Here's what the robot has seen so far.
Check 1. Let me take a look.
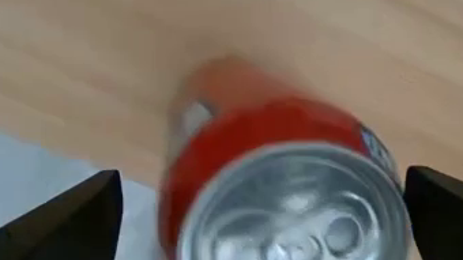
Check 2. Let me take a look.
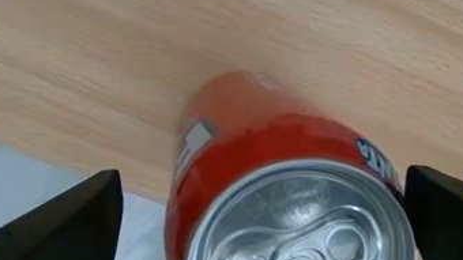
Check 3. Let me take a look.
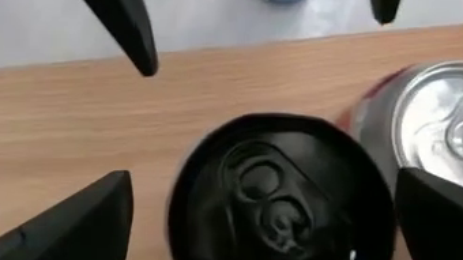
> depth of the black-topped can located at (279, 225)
I'd say 10.4 cm.
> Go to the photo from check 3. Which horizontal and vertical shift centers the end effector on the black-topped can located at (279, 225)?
Move 0.3 cm to the right and 0.4 cm down.
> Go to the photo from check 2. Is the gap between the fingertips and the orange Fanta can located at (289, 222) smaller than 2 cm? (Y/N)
Y.
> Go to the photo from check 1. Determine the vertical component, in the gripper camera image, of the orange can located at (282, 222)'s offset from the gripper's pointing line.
0.3 cm down in the tool frame.
